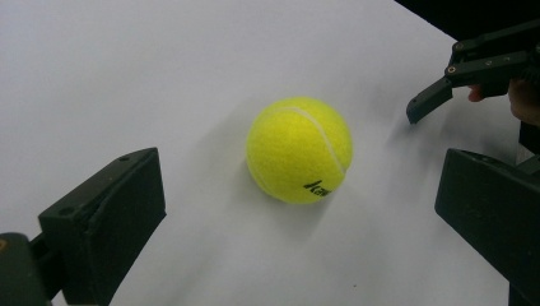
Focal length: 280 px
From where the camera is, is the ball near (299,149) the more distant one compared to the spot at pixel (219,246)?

Nope

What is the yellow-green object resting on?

The yellow-green object is on a plain white surface.

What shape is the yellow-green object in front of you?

Round, like a sphere

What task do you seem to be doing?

You seem to be reaching to grasp a tennis ball with your gripper.

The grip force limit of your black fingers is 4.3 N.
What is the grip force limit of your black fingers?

4.3 N

